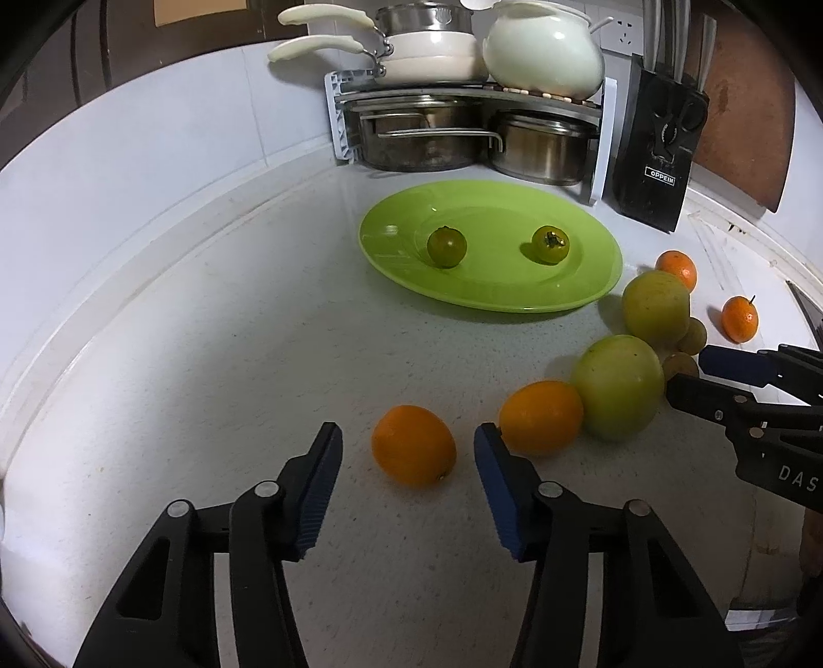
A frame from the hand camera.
If the robot picked up the rack located at (x=347, y=87), it would carry it to the round lime-green plastic plate located at (x=498, y=274) by moving it to the right in the frame.
toward the small orange round fruit located at (x=412, y=444), the camera-relative depth direction for the rack located at (x=347, y=87): closer
Vertical direction in the photo, the rack located at (x=347, y=87) to the round lime-green plastic plate located at (x=498, y=274): down.
Pushing the round lime-green plastic plate located at (x=498, y=274) to the small orange round fruit located at (x=412, y=444) moves it, in depth from the camera, closer
